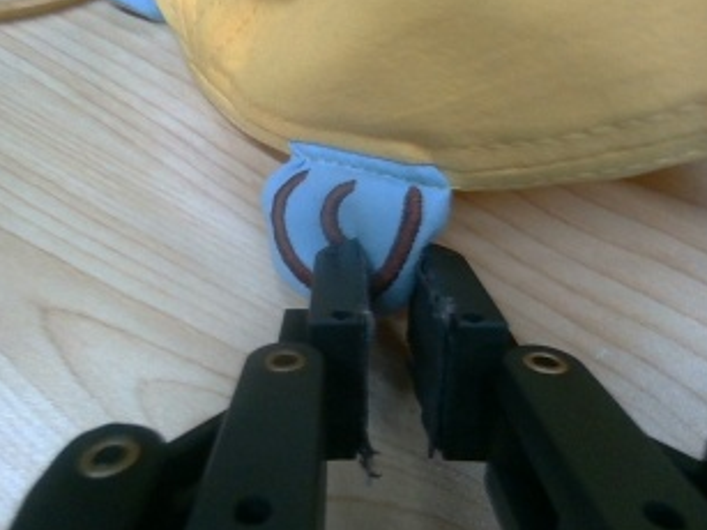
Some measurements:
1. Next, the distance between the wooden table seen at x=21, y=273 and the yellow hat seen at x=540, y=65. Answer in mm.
126
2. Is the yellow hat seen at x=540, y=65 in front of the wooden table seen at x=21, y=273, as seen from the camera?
Yes.
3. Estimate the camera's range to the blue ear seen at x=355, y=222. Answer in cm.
9.9
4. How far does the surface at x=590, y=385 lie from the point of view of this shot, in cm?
6.8
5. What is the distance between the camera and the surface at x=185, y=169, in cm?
13.4
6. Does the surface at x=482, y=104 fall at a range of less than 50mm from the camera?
No.
